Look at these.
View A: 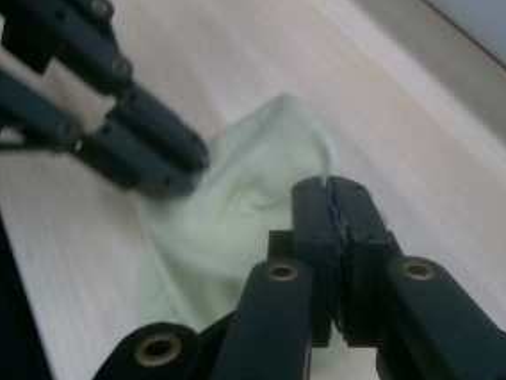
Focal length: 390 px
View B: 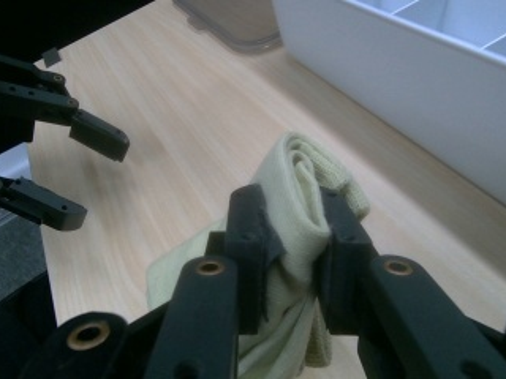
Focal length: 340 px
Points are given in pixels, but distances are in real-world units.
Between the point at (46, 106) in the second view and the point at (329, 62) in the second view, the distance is 7.6 inches.
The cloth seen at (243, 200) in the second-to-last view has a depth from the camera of 6.7 inches.
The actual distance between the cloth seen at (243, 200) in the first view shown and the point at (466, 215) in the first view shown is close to 3.7 inches.
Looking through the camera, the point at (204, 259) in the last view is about 2.8 inches away.
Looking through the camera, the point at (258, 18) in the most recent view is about 14.2 inches away.
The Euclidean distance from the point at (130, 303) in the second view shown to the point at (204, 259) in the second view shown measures 5.9 inches.
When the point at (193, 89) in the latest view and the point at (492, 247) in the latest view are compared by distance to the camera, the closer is the point at (492, 247) in the latest view.
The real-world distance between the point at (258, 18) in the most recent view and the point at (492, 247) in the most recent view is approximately 12.1 inches.
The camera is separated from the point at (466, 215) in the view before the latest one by 6.0 inches.
